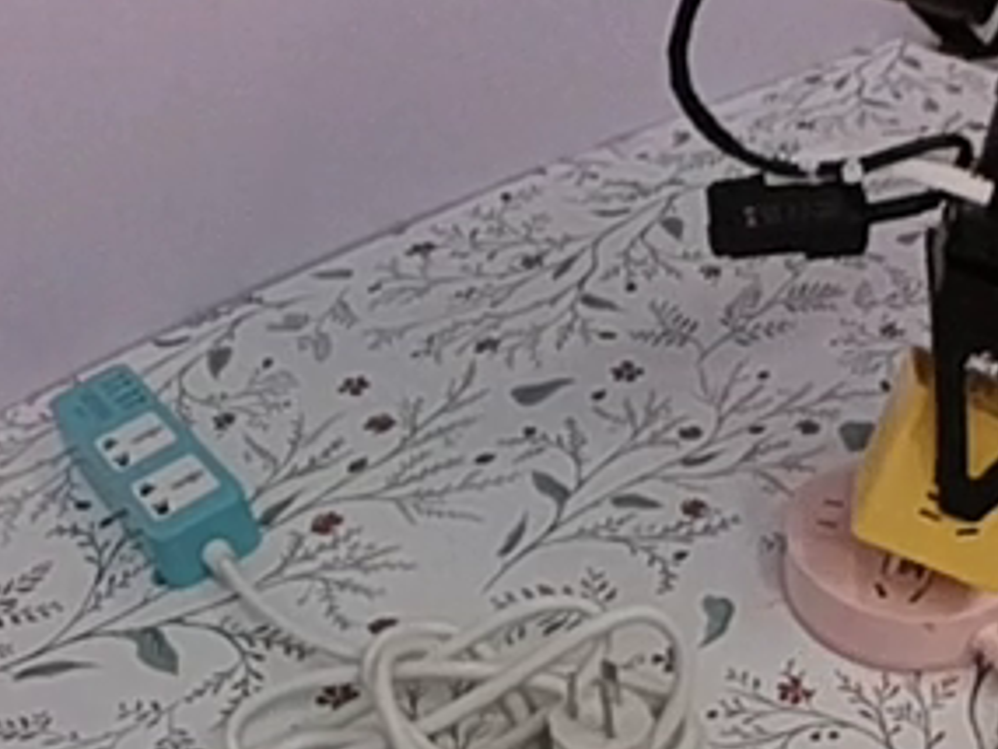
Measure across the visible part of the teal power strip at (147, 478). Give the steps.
Physical span ~ 5.2 cm
Endpoints: (110, 506), (197, 442)
Span in the image = sqrt((197 - 110)**2 + (506 - 442)**2) = 108 px
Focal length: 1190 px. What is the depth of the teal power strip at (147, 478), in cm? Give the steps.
Distance from the camera = focal length * physical span / span in the image = 1190 * 5.2 / 108 = 57.3 cm
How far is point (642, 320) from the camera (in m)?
0.629
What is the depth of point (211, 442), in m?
0.603
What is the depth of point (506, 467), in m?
0.553
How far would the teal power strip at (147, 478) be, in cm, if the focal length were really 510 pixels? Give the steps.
Distance from the camera = focal length * physical span / span in the image = 510 * 5.2 / 108 = 24.6 cm
